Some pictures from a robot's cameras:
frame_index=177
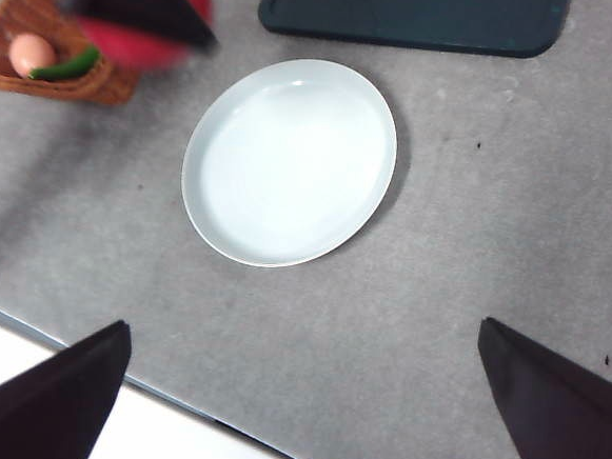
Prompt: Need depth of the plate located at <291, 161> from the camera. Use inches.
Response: approximately 15.7 inches

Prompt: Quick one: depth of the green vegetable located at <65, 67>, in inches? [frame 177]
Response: approximately 18.1 inches

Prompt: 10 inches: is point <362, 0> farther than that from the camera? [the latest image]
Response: yes

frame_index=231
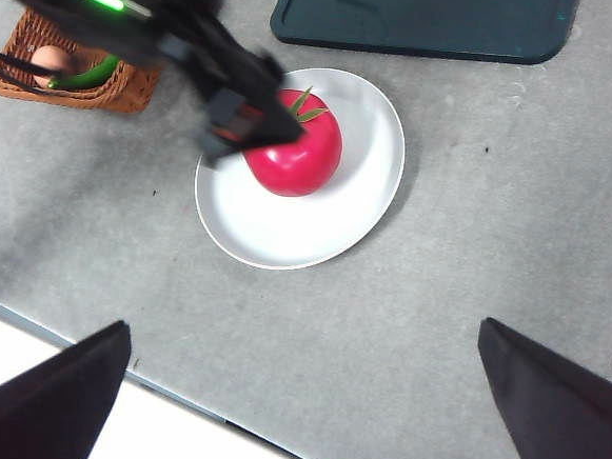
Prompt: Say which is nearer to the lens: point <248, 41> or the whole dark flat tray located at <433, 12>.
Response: the whole dark flat tray located at <433, 12>

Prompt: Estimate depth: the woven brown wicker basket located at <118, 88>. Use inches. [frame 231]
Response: approximately 17.1 inches

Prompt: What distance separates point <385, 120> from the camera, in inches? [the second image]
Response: approximately 15.2 inches

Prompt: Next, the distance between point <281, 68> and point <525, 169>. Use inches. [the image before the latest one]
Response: approximately 8.7 inches

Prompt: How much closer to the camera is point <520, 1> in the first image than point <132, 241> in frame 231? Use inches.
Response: 2.8 inches

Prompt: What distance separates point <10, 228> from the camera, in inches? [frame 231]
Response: approximately 19.9 inches

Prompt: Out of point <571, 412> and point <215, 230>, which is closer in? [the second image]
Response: point <571, 412>

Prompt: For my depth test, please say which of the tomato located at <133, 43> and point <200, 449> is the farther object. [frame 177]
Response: point <200, 449>

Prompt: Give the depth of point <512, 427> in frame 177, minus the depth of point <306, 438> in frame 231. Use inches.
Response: -8.9 inches

